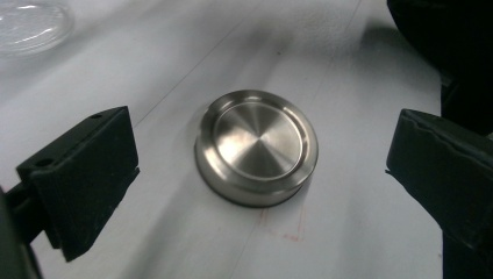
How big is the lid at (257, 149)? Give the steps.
Actual size ≈ 6.9 cm
Edges: (200, 130), (313, 168)
Size in the image = sqrt((313 - 200)^2 + (168 - 130)^2) = 119 px
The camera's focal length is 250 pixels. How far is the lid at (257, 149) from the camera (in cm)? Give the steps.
Depth = focal length * actual size / size in the image = 250 * 6.9 / 119 = 14.5 cm
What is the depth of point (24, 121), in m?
0.14
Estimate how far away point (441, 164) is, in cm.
6.8
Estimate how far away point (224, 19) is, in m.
0.23
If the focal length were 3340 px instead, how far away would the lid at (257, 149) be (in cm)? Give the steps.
Depth = focal length * actual size / size in the image = 3340 * 6.9 / 119 = 193.7 cm
